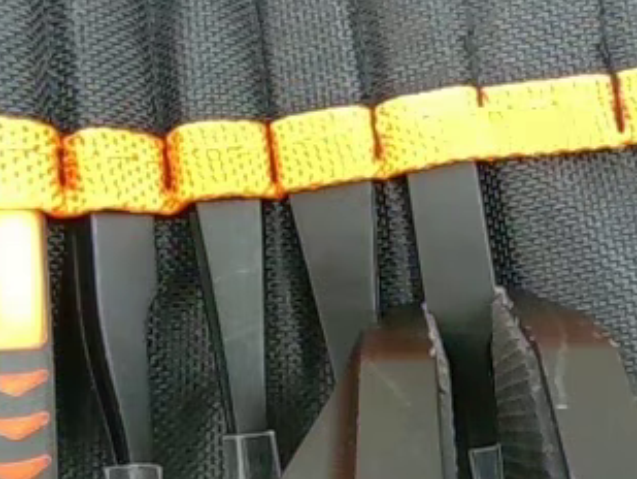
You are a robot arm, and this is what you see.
Guess how far the spot at 520,246 is from the lens.
Options: 7.2cm | 5.1cm | 3.7cm | 10.1cm
-> 10.1cm
In this picture, how far from the camera is the spot at 9,254?
Options: 19.3cm | 9.2cm
-> 9.2cm
Depth of the spot at 572,246 from the viewer?
Options: 47.5cm | 21.8cm | 4.6cm | 10.0cm
-> 10.0cm
At what distance from the camera does the spot at 289,391 appear?
Options: 9.8cm | 5.1cm | 18.6cm | 35.4cm
-> 9.8cm
How far into the scene is the spot at 291,300, counting from the camera?
Options: 10.0cm | 17.2cm | 3.4cm | 5.8cm
-> 10.0cm
Along the viewing direction, how far away is the spot at 353,261?
Options: 25.0cm | 6.2cm | 9.9cm | 15.7cm
-> 9.9cm
